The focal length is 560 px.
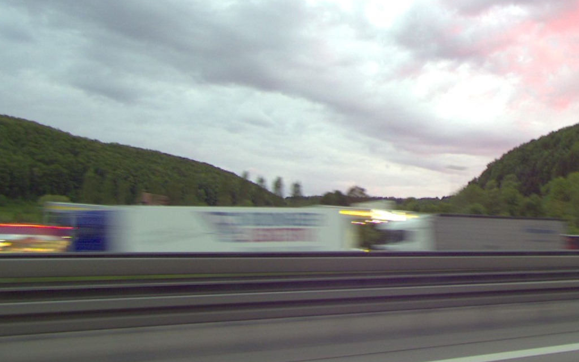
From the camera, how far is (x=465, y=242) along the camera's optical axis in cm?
3923

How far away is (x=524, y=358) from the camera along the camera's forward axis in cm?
644

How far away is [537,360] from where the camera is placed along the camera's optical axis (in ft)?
20.9

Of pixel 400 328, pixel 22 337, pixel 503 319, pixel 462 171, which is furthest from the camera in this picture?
pixel 462 171

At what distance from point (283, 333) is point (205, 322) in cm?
216

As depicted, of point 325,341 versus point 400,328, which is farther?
point 400,328

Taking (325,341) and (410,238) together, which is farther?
(410,238)

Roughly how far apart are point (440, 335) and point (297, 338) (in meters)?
2.14

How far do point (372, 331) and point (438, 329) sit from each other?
111 cm

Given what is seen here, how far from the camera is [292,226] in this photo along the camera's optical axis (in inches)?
1372

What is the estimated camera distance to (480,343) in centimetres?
747

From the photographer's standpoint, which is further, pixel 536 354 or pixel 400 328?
pixel 400 328

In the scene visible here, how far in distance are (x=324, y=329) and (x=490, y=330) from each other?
2.70 meters

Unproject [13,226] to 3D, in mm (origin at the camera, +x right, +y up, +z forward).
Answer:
(-28936, -4899, 65617)

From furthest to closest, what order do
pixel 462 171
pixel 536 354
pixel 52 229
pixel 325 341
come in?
pixel 52 229
pixel 462 171
pixel 325 341
pixel 536 354

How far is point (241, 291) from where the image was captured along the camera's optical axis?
9.36m

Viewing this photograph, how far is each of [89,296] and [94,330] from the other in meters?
2.72

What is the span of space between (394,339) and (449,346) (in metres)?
0.84

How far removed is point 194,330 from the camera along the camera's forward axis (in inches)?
270

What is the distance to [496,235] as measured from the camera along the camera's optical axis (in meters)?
40.2

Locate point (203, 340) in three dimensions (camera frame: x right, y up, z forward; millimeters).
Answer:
(-1176, -2156, 7991)

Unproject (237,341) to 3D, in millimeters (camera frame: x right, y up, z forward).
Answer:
(-713, -2159, 7912)

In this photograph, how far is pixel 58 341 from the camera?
6236 mm
